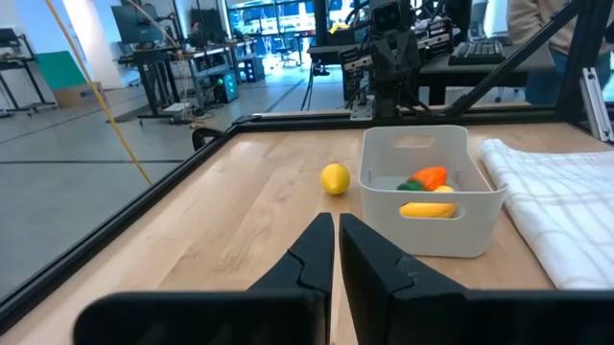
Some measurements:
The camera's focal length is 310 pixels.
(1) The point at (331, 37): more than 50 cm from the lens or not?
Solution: Yes.
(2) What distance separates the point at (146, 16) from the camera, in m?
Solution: Roughly 3.662 m.
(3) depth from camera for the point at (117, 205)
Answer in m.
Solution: Roughly 2.309 m.
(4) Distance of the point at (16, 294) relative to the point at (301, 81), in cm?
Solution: Roughly 524.4 cm.
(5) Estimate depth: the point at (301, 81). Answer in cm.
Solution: Roughly 526.3 cm.
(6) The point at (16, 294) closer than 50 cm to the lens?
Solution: Yes.
